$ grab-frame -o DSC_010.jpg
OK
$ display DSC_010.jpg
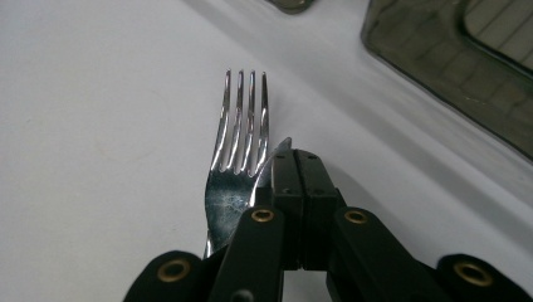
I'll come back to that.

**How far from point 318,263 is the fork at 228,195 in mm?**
Approx. 38 mm

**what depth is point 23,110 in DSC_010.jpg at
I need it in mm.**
Approx. 146 mm

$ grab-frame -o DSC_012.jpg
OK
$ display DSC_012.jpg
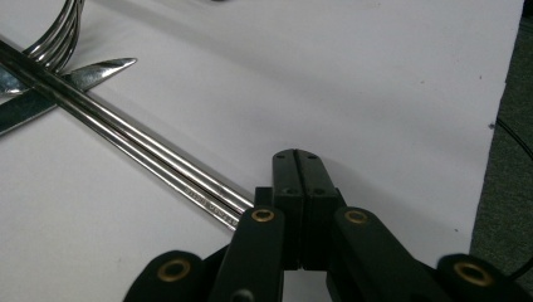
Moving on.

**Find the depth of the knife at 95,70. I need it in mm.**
Approx. 132 mm

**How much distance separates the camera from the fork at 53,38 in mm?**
Approx. 128 mm

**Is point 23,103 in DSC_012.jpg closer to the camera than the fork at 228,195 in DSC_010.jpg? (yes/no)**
No

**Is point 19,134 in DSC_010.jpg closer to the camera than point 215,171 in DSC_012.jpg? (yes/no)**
No

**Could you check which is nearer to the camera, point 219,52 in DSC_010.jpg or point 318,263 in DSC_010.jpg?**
Point 318,263 in DSC_010.jpg

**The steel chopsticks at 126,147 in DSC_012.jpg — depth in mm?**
Approx. 120 mm

